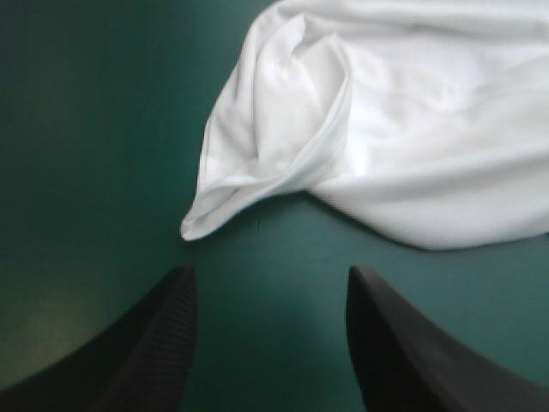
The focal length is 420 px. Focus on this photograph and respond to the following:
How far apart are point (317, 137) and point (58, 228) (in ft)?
0.412

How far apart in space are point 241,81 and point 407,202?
0.100 meters

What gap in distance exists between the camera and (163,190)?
20.2 centimetres

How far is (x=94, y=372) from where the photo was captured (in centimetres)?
6.9

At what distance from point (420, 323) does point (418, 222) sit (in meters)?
0.117

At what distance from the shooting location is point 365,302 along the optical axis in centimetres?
10.0

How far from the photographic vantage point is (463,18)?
0.222 m

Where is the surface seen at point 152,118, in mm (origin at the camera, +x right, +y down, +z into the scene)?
(-59, -33, 213)

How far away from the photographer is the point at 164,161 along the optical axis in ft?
0.676

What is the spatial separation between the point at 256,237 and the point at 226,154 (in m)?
0.043

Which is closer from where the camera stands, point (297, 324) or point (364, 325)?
point (364, 325)

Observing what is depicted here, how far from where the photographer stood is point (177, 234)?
0.645ft

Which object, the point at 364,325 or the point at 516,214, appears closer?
the point at 364,325

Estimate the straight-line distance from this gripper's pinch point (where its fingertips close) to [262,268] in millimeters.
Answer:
73

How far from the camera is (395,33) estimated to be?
22.8 cm

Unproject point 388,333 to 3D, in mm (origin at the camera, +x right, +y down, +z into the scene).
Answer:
(23, 30, 86)

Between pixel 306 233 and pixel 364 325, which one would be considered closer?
pixel 364 325

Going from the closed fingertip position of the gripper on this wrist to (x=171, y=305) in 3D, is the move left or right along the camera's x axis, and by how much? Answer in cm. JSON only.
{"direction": "left", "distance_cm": 2.3}

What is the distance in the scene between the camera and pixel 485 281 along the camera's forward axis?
194 millimetres

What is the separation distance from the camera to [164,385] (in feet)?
0.293

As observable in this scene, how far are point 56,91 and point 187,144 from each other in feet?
0.237

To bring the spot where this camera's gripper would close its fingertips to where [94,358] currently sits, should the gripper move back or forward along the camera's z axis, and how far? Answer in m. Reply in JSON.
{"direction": "back", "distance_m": 0.047}

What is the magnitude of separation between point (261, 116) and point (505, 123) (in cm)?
11.7

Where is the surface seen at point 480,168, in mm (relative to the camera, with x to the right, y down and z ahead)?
(98, -8, 199)

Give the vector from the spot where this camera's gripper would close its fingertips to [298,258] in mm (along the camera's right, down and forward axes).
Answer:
(11, 2, 75)
